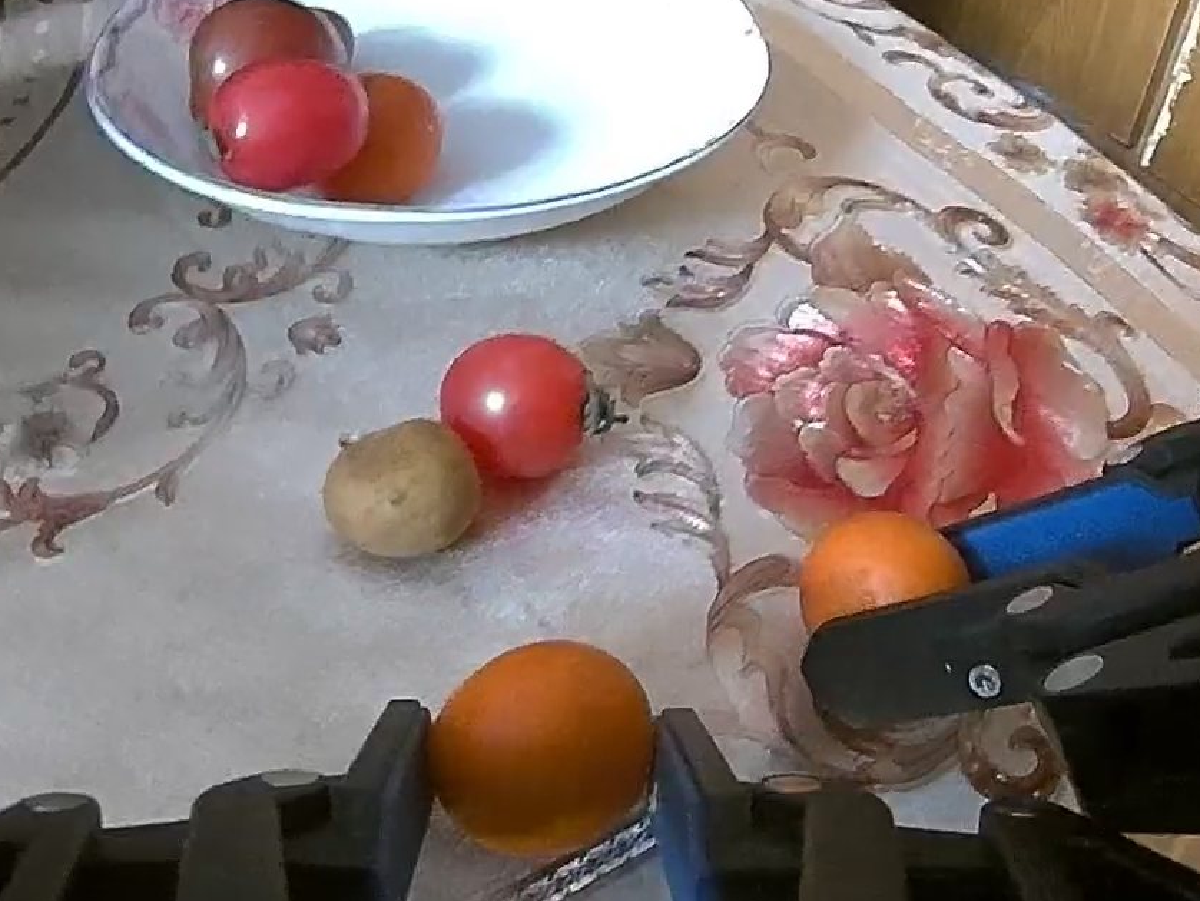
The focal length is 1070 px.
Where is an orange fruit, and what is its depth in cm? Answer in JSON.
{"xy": [542, 735], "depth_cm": 14.2}
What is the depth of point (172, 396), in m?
0.223
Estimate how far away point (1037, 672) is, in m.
0.126
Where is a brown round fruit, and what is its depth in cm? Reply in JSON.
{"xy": [401, 487], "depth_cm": 18.7}
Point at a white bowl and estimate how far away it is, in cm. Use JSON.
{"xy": [649, 62], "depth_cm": 29.8}
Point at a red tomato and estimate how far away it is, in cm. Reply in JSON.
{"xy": [516, 406], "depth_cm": 19.9}
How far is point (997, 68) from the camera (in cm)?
77.5
